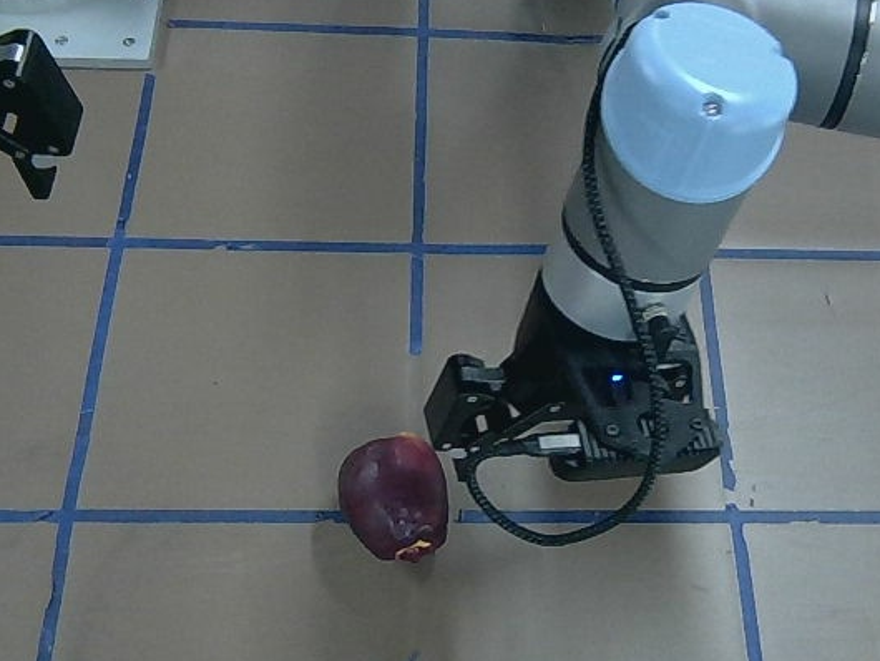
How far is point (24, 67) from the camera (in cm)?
50.7
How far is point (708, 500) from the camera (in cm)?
87.0
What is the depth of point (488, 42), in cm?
109.0
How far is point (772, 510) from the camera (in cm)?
86.8
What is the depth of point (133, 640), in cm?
80.0
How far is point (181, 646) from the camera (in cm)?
79.9
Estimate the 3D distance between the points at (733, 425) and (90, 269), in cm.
53.4
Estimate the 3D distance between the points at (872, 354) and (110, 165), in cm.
66.4
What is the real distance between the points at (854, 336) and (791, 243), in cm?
9.9
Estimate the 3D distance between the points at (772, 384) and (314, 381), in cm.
36.4
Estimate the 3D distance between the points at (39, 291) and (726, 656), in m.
0.607
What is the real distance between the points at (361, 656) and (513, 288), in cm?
32.1
